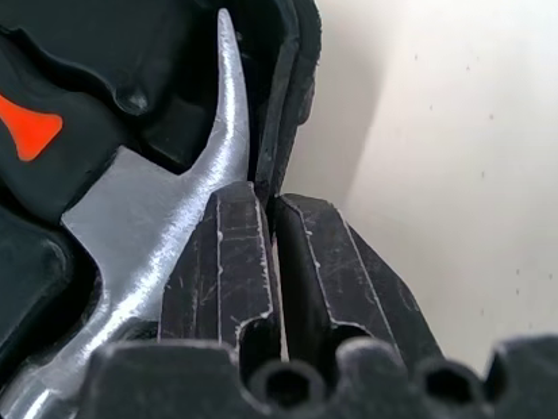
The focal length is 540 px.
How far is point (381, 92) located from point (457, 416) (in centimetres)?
10.5

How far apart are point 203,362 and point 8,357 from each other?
0.077m

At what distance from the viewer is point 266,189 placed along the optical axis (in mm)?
117

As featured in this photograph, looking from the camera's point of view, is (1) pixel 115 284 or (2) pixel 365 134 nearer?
(1) pixel 115 284

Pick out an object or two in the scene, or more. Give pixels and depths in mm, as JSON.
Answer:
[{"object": "steel-headed hammer", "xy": [161, 212], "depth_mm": 114}]

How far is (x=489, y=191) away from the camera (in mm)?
136

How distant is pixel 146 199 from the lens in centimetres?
11.5

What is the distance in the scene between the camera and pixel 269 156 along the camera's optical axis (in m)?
0.119

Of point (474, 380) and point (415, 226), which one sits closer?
point (474, 380)

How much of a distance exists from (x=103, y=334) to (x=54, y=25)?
0.080m

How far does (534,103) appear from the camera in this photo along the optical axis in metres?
0.141

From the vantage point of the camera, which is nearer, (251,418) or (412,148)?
(251,418)

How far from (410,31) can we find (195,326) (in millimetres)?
118

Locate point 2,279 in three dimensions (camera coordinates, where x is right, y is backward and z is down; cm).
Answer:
(-6.3, -11.6, 1.6)

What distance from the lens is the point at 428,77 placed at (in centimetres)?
14.7

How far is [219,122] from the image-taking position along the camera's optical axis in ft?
0.403

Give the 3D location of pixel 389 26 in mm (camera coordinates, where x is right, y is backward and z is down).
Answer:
(32, -153, -52)

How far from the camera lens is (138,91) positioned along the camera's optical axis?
0.125 metres
